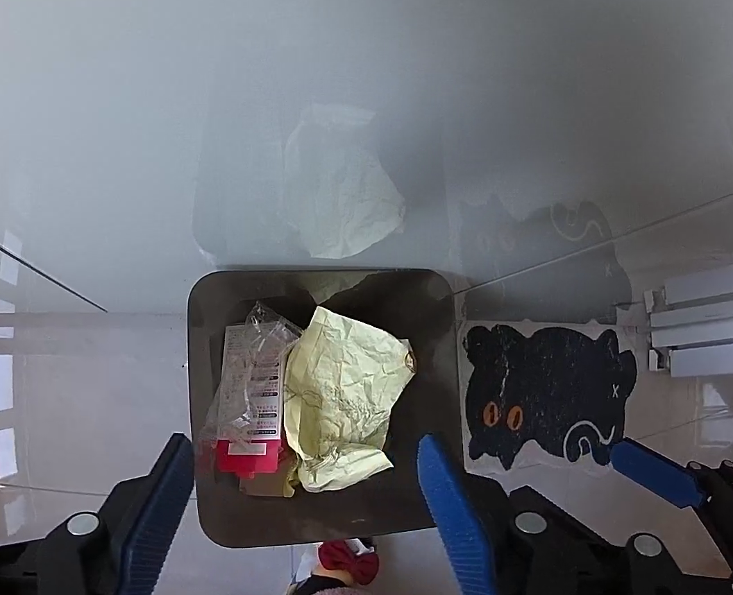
**Question:** Depth of pixel (485, 275) minus depth of pixel (240, 123)? Answer in cm. Round it. Don't use digits.
**Answer:** twenty-three centimetres

**Question:** Depth of pixel (369, 570) minus depth of pixel (156, 155)? Answer in cm. Round it. Don't use digits.
**Answer:** forty-two centimetres

**Question:** Depth of pixel (516, 247) minus depth of pixel (208, 173)? Answer in cm. Round it. Don't use digits.
**Answer:** twelve centimetres

**Question:** How far from the camera would you say pixel (293, 417) is? Answer in cm. Round it. Don't use digits.
**Answer:** thirty-two centimetres

**Question:** Let me check the distance from pixel (516, 247) to pixel (485, 275). Answer in cm. Round it. Don't use digits.
**Answer:** eight centimetres

